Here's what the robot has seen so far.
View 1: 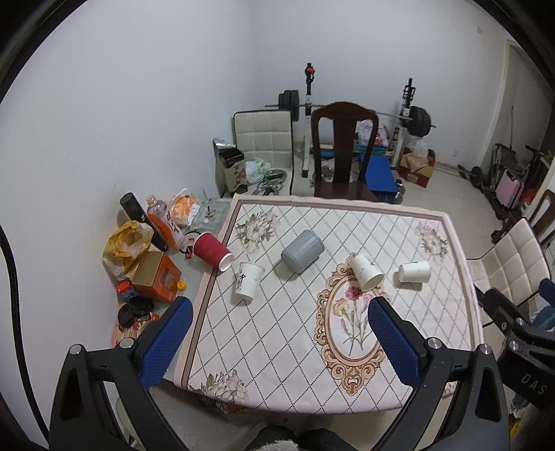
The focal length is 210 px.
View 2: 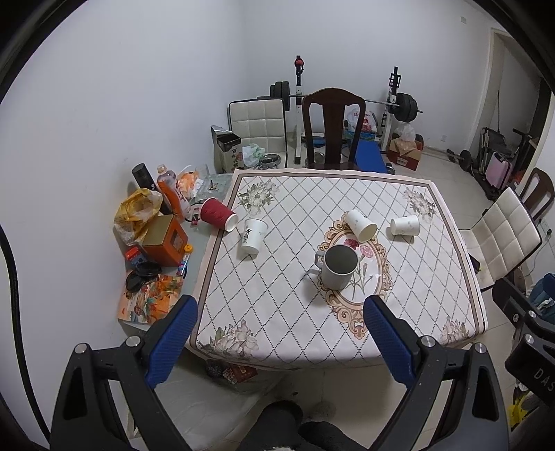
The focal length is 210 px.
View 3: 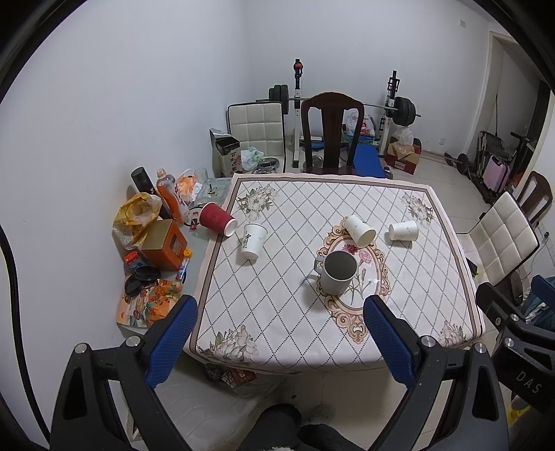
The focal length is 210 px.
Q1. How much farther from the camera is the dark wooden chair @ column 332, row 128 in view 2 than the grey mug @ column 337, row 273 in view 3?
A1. 752 mm

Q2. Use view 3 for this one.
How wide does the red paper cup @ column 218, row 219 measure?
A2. around 76 mm

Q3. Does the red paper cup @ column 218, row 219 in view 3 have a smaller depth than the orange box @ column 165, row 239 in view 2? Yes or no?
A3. no

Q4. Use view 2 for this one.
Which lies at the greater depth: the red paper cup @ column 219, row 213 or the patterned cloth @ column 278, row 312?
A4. the red paper cup

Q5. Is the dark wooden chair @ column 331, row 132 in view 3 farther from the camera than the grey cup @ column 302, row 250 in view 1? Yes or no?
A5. yes

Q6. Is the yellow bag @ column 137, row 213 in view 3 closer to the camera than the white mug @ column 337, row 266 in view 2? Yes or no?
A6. no

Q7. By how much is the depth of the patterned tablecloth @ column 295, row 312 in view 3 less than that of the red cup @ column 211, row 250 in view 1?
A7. 79 mm

